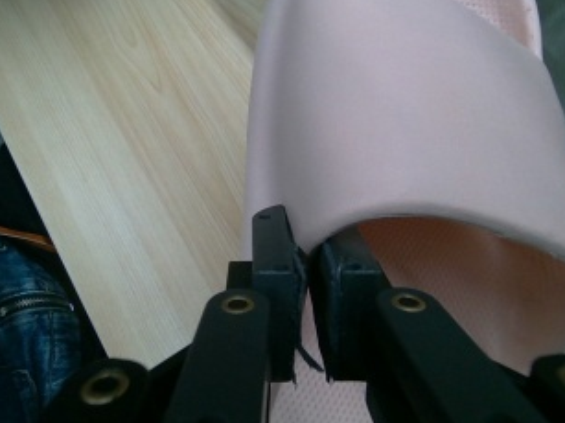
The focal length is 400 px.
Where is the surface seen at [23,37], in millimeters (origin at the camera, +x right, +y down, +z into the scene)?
(-219, -147, 325)

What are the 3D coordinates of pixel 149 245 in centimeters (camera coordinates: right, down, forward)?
(-9.5, 2.4, 28.3)

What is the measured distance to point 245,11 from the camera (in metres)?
0.325

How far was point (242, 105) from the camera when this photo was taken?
30.6 centimetres

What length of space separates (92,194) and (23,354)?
0.134 m

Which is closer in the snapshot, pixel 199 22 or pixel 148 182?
pixel 148 182

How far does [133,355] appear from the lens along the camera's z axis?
10.49 inches

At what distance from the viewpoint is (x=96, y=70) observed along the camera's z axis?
316 millimetres

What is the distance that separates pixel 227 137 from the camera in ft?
0.986

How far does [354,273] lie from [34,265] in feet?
1.136

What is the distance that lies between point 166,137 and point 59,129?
3.42 inches

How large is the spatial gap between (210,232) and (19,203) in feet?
0.712

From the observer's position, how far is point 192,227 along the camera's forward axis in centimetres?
28.6

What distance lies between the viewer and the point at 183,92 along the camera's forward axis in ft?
1.017

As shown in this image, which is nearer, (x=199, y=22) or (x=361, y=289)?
(x=361, y=289)

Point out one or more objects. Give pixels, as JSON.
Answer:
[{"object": "strap", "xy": [427, 107]}]

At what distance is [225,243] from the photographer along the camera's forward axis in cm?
28.2
